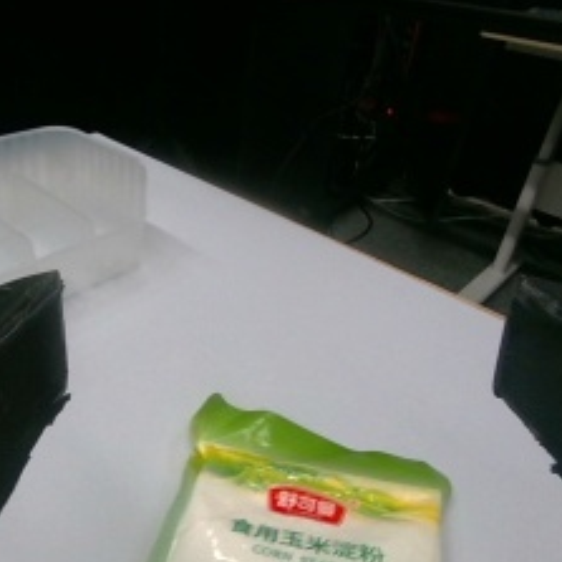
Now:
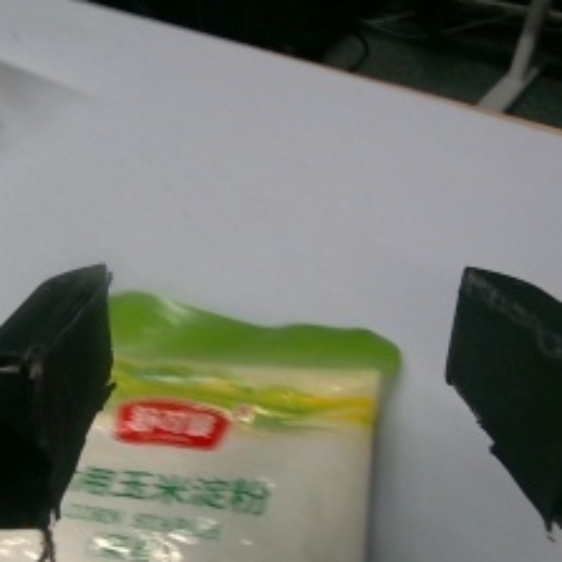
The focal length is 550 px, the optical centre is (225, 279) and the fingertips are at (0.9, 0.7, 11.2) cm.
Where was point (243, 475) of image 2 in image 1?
[364, 542]
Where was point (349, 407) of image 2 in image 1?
[423, 510]
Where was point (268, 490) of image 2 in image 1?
[382, 552]
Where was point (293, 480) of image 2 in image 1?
[396, 550]
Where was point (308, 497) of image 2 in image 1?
out of view
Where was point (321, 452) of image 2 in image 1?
[411, 535]
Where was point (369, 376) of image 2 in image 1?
[433, 492]
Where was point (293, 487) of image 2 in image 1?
[397, 554]
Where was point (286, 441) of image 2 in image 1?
[387, 526]
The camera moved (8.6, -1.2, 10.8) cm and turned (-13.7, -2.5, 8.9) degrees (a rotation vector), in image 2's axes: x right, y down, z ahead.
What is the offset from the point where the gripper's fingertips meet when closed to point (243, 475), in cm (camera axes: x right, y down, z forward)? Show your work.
Match in image 1: (364, 542)
Lens distortion: small
Corrected for the turn = (364, 542) rotated by (13.7, 2.5, -8.9) degrees = (405, 373)
Disparity in x = 405 - 243 = 162 px
Pixels from centre = 405 - 225 = 180 px
Depth = (focal length * move right - pixels from centre * move ahead) / disparity = (550 * 8.6 - 180 * 10.8) / 162 = (4730 - 1944) / 162 = 2786 / 162 = 17.2 cm
Right of the camera = (x - centre x) * depth / focal length = (243 - 225) * 17.2 / 550 = 0.6 cm
Down from the camera = (y - centre y) * depth / focal length = (475 - 279) * 17.2 / 550 = 6.1 cm
Offset = (right, down, depth) - fingertips = (0.6, 6.1, 17.2) - (0.9, 0.7, 11.2) = (-0.3, 5.4, 6.0) cm
Between the fingers? no
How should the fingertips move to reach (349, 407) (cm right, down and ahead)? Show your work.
Match in image 1: (423, 510)
Lens distortion: small
Corrected for the turn = (423, 510) rotated by (13.7, 2.5, -8.9) degrees = (460, 337)
Disparity in x = 460 - 349 = 111 px
Pixels from centre = 460 - 225 = 235 px
Depth = (focal length * move right - pixels from centre * move ahead) / disparity = (550 * 8.6 - 235 * 10.8) / 111 = (4730 - 2538) / 111 = 2192 / 111 = 19.7 cm
Right of the camera = (x - centre x) * depth / focal length = (349 - 225) * 19.7 / 550 = 4.4 cm
Down from the camera = (y - centre y) * depth / focal length = (407 - 279) * 19.7 / 550 = 4.6 cm
Offset = (right, down, depth) - fingertips = (4.4, 4.6, 19.7) - (0.9, 0.7, 11.2) = (3.5, 3.9, 8.5) cm
Between the fingers? no
